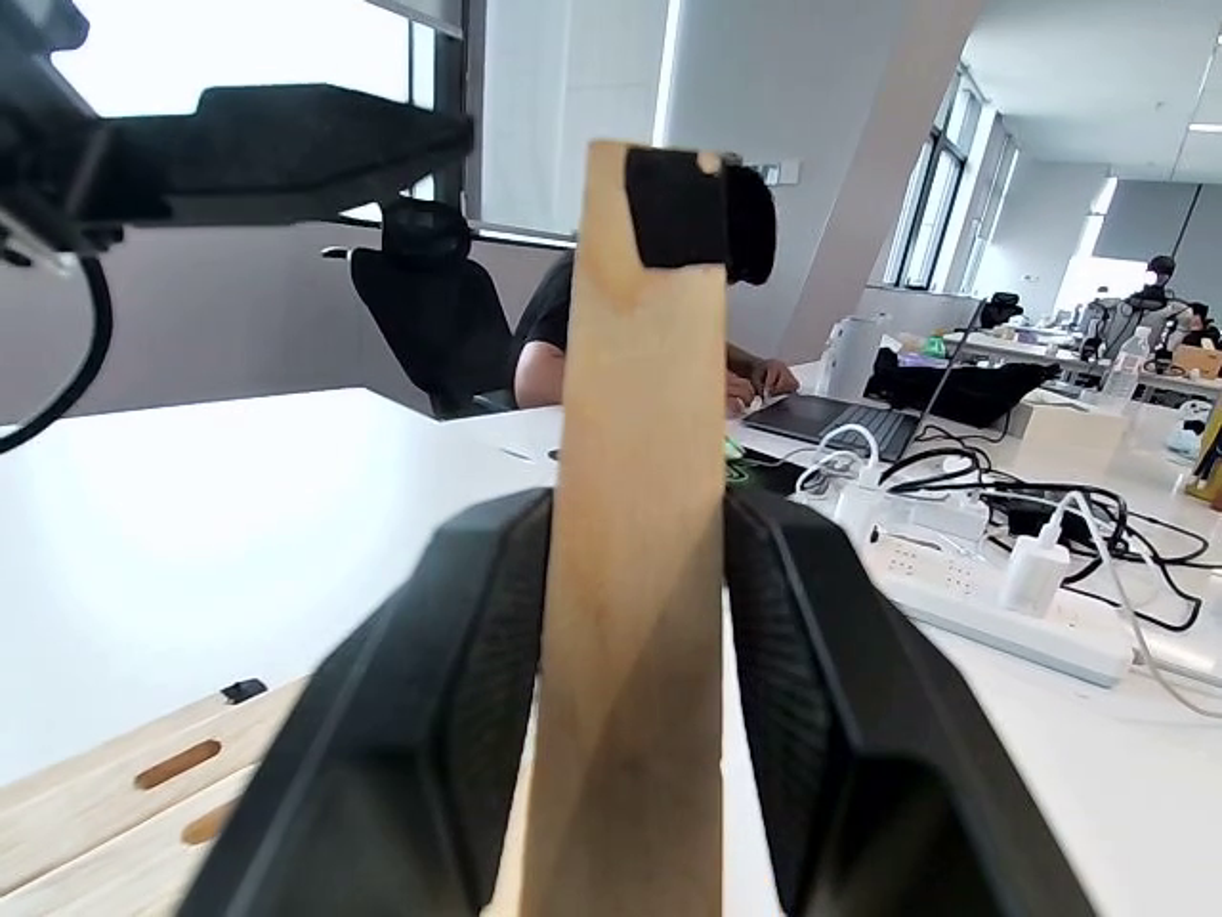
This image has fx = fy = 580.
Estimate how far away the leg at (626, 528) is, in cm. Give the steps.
Actual size ≈ 2.6 cm
Edges: (553, 528), (721, 530)
Size in the image = √((721 − 553)² + (530 − 528)²) = 168 px
Distance from the camera = focal length × actual size / size in the image = 580 × 2.6 / 168 = 9.0 cm
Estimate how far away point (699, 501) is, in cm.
9.2
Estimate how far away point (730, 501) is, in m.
0.091
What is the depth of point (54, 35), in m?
0.108
